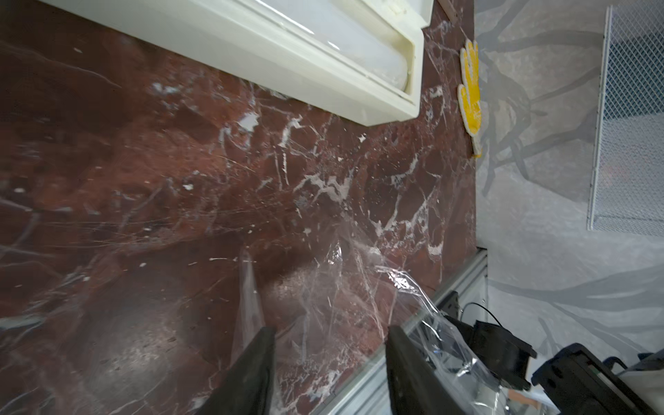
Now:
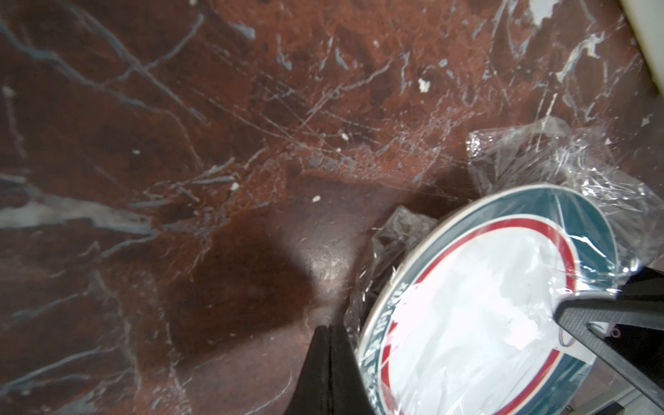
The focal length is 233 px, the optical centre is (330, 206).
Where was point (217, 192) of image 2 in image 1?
[75, 285]
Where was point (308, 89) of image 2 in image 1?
[114, 218]
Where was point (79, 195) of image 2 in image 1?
out of view
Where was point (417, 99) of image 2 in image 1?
[187, 194]
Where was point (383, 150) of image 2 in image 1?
[177, 225]
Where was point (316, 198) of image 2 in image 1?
[143, 264]
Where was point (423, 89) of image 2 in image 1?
[189, 188]
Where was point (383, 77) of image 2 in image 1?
[159, 194]
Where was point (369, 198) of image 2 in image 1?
[179, 251]
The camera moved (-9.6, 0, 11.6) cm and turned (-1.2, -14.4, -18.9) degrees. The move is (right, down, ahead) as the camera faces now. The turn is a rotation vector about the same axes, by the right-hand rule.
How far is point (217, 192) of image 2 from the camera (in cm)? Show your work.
Match in image 1: (75, 285)
Lens distortion: small
With the camera's turn undone = (75, 285) rotated by (1.2, 14.4, 18.9) degrees = (170, 204)
Shift in x = 170 − 217 = -47 px
Pixels from centre = 170 − 330 = -160 px
Depth = (focal length × move right − pixels from centre × move ahead) ÷ shift = (233 × (-9.6) − (-160) × 11.6) ÷ (-47) = (-2236.8 − (-1856)) ÷ (-47) = -380.8 ÷ (-47) = 8.1 cm
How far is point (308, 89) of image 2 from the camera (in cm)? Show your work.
Match in image 1: (114, 218)
Lens distortion: small, but non-square pixels can throw off triangulation
Depth by eye ≈ 8.3 cm
